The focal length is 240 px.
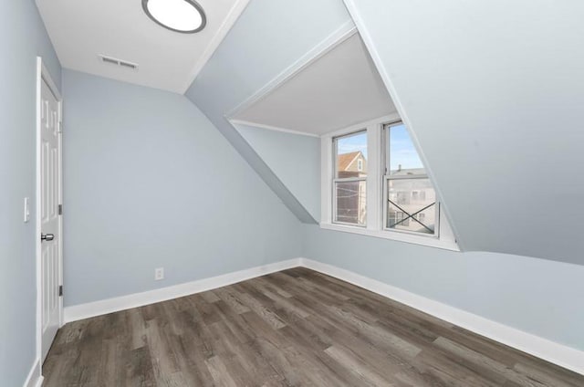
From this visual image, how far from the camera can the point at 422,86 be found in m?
1.26

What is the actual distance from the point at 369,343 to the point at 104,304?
8.32 ft

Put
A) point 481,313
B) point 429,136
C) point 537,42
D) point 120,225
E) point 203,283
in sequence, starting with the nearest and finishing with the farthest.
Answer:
1. point 537,42
2. point 429,136
3. point 481,313
4. point 120,225
5. point 203,283

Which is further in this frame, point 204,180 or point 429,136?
point 204,180

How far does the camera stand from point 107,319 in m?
2.30

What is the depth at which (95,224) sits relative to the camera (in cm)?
236

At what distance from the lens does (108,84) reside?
243cm

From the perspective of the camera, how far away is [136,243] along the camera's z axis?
101 inches

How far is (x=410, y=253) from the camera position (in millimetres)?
2559

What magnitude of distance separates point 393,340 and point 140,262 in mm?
2583

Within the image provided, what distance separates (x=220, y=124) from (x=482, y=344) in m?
3.33

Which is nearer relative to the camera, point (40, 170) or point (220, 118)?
point (40, 170)

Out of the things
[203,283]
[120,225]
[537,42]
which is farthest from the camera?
[203,283]

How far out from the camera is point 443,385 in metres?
1.54

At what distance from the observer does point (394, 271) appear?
2697 millimetres

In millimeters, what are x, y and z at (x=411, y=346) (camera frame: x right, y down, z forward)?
(943, 1211, 1909)

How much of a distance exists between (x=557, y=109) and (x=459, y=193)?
72 cm

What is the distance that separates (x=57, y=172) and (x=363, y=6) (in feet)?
8.83

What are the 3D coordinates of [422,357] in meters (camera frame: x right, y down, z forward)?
(0.96, 1.21, 1.79)

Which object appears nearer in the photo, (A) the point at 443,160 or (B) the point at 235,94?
(A) the point at 443,160

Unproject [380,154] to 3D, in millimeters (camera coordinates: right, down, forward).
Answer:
(1042, -459, 2852)

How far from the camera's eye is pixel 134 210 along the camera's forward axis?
8.41ft

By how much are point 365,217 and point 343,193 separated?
1.65ft
